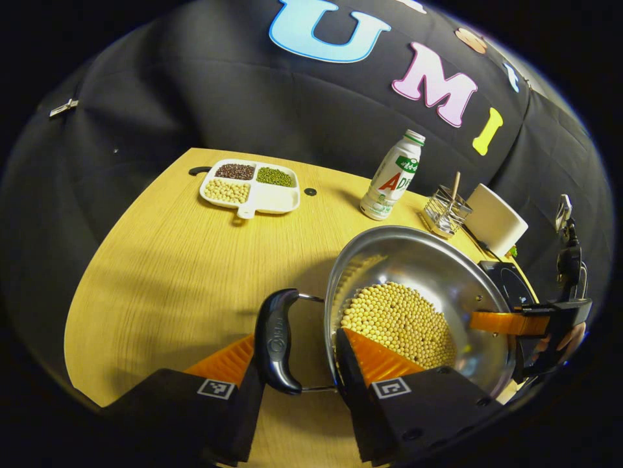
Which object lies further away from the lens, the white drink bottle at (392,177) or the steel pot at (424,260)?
the white drink bottle
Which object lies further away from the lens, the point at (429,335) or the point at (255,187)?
the point at (255,187)
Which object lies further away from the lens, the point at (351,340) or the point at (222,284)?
the point at (222,284)
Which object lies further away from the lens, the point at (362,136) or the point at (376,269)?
the point at (362,136)
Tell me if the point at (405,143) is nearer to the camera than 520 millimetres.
yes
